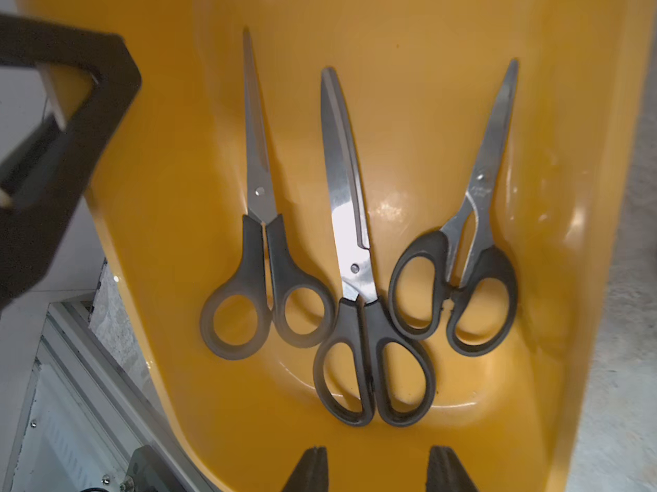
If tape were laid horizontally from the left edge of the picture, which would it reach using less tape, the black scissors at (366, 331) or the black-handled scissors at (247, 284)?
the black-handled scissors

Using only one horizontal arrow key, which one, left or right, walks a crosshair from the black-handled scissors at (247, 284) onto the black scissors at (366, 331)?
right

